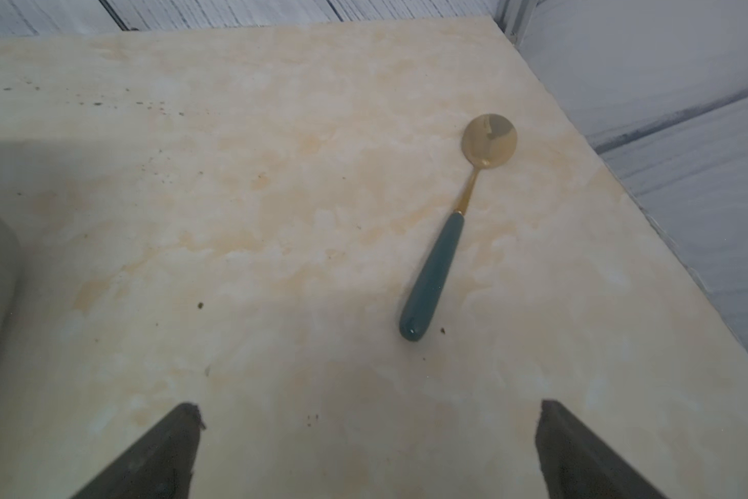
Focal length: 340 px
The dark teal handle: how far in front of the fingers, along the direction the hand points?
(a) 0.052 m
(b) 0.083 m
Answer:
(b) 0.083 m
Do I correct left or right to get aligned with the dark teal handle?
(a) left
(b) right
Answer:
(b) right
